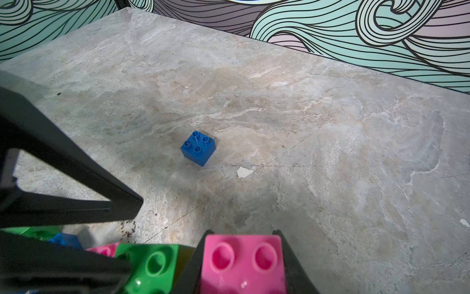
- After turning the picture upside down, would the blue brick at (198, 148) end up nearer the bottom edge than the green lego brick at (154, 259)?
- yes
- Moving straight from the camera at a steady speed, which of the green lego brick at (154, 259) or the blue brick at (198, 148) would be reached later?
- the blue brick
- If the picture were flipped upside down, would the blue brick at (198, 148) be below the pink brick at (243, 260)?
- yes
- If the photo were rotated 90 degrees clockwise, would the green lego brick at (154, 259) appear below or above the pink brick at (243, 260)?
- above
- Suppose the green lego brick at (154, 259) gets bumped rightward in the photo. Does that move it toward the centre?
- yes
